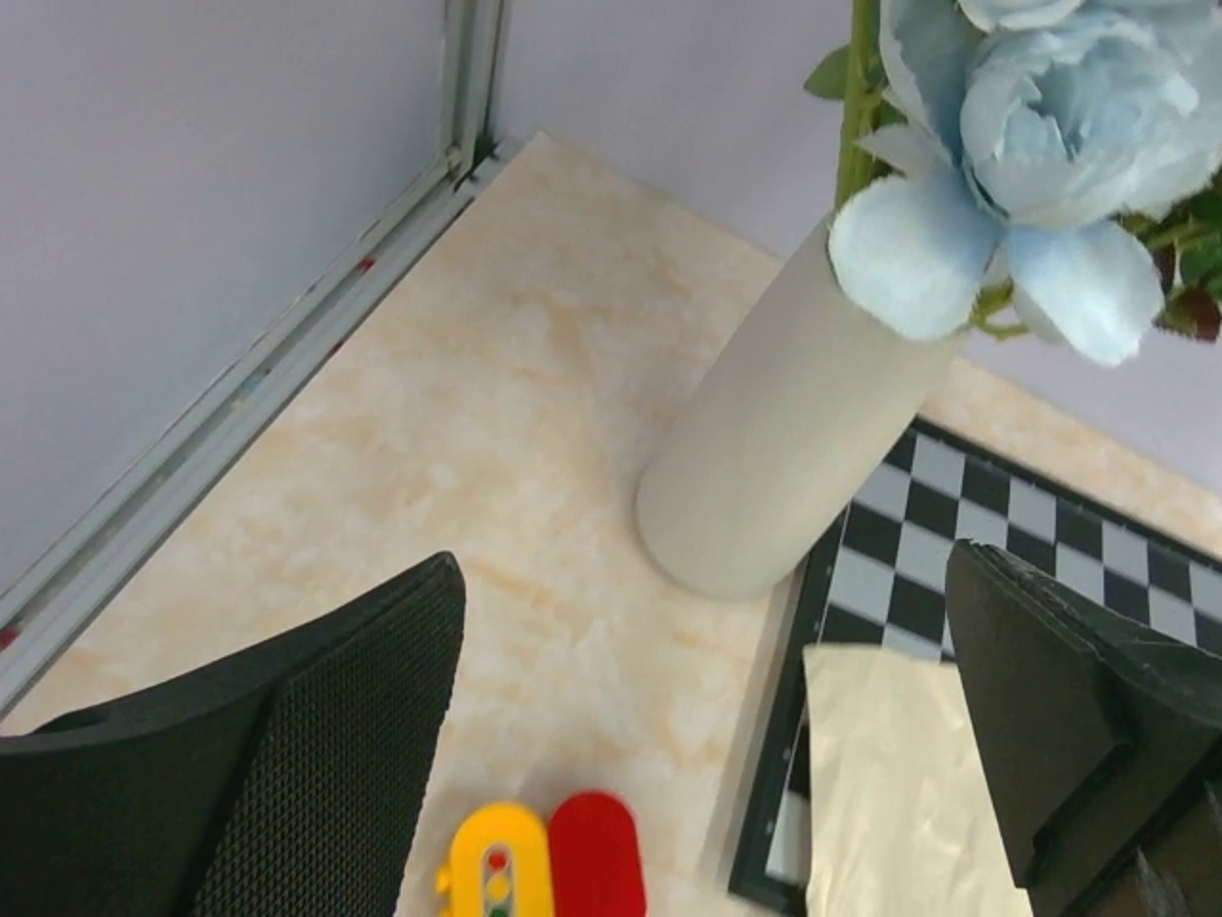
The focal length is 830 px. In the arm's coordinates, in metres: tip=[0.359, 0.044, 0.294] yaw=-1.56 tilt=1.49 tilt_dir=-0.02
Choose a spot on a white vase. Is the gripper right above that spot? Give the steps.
White vase: at (818, 386)
Spot straight below the gripper: (522, 829)
Gap right in the image ≈ 0.072 m
Gap up in the image ≈ 0.134 m
Image right, in the arm's axes = (cos(yaw), sin(yaw)) = (cos(-1.56), sin(-1.56)) = (0.011, -1.000)
Image up, in the arm's axes = (-sin(yaw), cos(yaw)) = (1.000, 0.011)
Move = gap right * image right + gap up * image up = 0.072 * (0.011, -1.000) + 0.134 * (1.000, 0.011) = (0.135, -0.071) m
Goal = tip + move = (0.359, 0.044) + (0.135, -0.071) = (0.494, -0.027) m
Length of the move = sqrt(0.135^2 + (-0.071)^2) = 0.153 m
Lined up (within 0.02 m)? 0.153 >= 0.02, so no
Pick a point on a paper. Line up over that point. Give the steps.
Paper: at (907, 849)
Spot straight below the gripper: (522, 829)
Gap right in the image ≈ 0.179 m
Gap up in the image ≈ 0.003 m
Image right, in the arm's axes = (cos(yaw), sin(yaw)) = (cos(-1.56), sin(-1.56)) = (0.011, -1.000)
Image up, in the arm's axes = (-sin(yaw), cos(yaw)) = (1.000, 0.011)
Move = gap right * image right + gap up * image up = 0.179 * (0.011, -1.000) + 0.003 * (1.000, 0.011) = (0.005, -0.179) m
Goal = tip + move = (0.359, 0.044) + (0.005, -0.179) = (0.364, -0.135) m
Length of the move = sqrt(0.005^2 + (-0.179)^2) = 0.179 m
Lined up before the move (within 0.02 m)? 0.179 >= 0.02, so no
